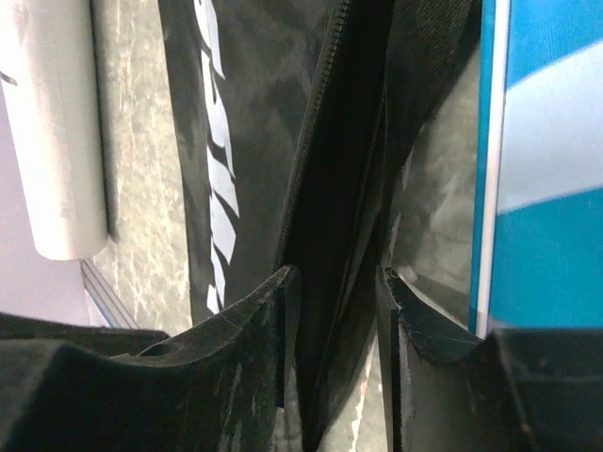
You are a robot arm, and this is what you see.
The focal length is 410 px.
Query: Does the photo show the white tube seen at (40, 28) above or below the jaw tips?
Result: In the photo, the white tube seen at (40, 28) is above the jaw tips.
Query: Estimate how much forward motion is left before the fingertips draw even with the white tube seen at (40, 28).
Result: For the fingertips to be even with the white tube, the arm must advance 0.217 m.
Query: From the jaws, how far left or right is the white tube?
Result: Measured left/right from the fingertips, the white tube sits 0.225 m left.
